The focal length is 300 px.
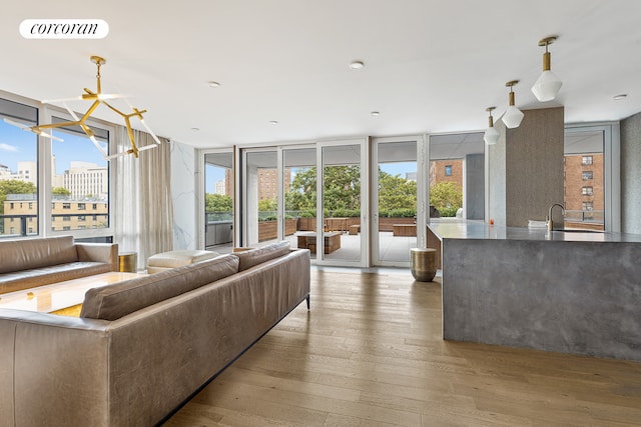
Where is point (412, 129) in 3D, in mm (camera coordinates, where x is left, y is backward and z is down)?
(-1582, -5234, -1453)

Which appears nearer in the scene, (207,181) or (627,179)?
(627,179)

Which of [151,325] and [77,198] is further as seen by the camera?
[77,198]

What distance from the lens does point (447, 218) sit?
6.04 meters

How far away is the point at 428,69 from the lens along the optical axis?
9.64ft

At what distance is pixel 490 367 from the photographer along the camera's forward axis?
2.14 metres

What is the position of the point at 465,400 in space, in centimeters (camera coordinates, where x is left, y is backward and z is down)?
(-84, -177, 109)

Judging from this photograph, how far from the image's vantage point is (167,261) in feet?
13.0

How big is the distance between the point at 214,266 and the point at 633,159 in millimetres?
5902

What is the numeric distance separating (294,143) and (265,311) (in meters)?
4.39

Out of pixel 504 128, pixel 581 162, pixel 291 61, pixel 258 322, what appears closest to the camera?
pixel 258 322

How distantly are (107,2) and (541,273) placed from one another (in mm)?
3676

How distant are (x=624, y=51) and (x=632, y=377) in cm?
259

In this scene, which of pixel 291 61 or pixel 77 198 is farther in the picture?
pixel 77 198

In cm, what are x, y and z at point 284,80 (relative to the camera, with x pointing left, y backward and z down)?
(38, -321, -141)

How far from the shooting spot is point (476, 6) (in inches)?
79.0

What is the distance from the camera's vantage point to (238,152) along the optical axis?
6605mm

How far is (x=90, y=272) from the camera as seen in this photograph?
3.51m

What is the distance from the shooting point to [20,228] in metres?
3.89

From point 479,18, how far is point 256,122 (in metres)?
3.46

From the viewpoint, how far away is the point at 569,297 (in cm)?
236

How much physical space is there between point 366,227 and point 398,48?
11.9 feet

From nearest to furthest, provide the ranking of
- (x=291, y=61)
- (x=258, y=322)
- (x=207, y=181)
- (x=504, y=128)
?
(x=258, y=322) → (x=291, y=61) → (x=504, y=128) → (x=207, y=181)
